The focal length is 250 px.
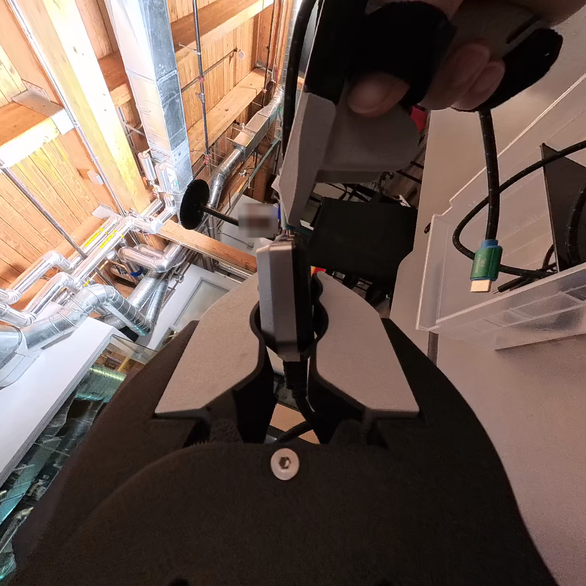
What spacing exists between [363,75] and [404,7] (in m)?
0.022

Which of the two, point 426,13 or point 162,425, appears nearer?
point 162,425

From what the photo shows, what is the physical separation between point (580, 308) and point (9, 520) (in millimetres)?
4747

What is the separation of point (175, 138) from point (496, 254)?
3.080 meters

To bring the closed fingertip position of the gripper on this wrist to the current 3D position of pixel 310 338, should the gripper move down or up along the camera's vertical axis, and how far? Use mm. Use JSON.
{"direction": "down", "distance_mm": 26}

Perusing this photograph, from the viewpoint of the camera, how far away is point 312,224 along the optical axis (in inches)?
117.97

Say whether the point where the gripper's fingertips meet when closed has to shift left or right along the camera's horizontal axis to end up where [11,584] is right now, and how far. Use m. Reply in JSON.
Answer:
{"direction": "left", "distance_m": 0.043}

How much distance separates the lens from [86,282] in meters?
2.745

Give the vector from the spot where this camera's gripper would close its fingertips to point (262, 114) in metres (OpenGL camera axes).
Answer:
(-0.627, 3.596, -4.834)

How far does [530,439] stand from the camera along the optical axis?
0.239m

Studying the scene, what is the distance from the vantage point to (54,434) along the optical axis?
106.10 inches

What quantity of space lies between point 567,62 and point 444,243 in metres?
0.440

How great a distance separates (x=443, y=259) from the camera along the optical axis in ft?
1.209

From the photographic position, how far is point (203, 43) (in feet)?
9.909

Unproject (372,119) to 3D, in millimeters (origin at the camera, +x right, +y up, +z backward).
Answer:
(35, 76, -108)

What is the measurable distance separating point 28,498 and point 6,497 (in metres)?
0.693

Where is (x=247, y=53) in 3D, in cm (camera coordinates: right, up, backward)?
(-88.8, 463.2, -475.1)

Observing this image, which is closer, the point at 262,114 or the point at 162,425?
the point at 162,425

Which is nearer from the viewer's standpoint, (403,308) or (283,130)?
(283,130)

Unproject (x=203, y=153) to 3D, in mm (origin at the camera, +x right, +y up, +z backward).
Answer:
(-1430, 2236, -3937)

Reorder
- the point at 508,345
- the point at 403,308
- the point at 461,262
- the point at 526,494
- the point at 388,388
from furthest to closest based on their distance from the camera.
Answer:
the point at 403,308 → the point at 461,262 → the point at 508,345 → the point at 526,494 → the point at 388,388

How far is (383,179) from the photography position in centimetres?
449.5

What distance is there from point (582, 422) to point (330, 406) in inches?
11.24

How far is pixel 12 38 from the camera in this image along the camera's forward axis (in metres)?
1.648

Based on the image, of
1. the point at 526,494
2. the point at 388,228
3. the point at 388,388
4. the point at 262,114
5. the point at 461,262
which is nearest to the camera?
the point at 388,388

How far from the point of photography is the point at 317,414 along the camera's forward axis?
0.077 m

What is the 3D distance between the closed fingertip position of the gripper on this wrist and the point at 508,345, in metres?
0.311
